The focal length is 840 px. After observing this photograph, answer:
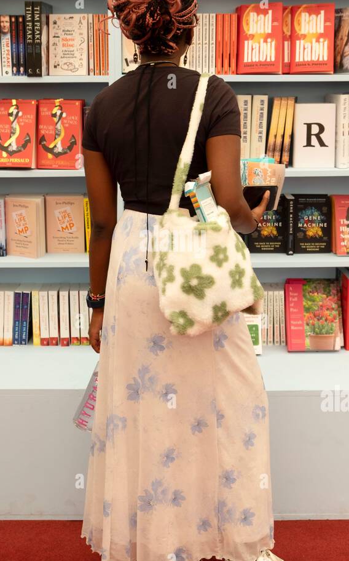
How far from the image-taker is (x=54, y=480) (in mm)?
2822

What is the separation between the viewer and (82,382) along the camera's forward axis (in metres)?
2.85

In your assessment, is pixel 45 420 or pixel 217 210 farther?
pixel 45 420

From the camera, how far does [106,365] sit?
7.27 feet

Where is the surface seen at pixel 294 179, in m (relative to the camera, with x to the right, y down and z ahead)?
(0.48, -0.40, 3.35)

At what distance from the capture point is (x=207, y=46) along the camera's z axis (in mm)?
2993

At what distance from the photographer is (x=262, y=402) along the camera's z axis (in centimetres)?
219

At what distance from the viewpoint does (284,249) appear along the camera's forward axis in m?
3.20

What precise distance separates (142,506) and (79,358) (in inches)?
38.3

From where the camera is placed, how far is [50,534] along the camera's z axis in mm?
2759

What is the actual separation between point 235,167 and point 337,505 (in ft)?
4.55

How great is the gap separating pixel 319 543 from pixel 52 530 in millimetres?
871

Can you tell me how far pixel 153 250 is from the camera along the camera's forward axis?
6.42ft

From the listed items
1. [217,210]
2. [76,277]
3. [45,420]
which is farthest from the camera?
[76,277]

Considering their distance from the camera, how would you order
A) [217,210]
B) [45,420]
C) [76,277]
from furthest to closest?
[76,277]
[45,420]
[217,210]

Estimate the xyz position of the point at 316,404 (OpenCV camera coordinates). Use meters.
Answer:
(0.47, 0.41, 2.78)

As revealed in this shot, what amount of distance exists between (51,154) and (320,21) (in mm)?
1072

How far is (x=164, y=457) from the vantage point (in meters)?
2.17

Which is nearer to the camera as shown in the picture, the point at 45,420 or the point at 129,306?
the point at 129,306

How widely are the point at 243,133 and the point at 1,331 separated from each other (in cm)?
118

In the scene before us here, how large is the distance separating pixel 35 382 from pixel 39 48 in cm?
117

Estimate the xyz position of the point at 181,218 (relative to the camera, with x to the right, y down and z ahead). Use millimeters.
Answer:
(16, -140, 1910)

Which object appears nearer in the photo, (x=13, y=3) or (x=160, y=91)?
(x=160, y=91)
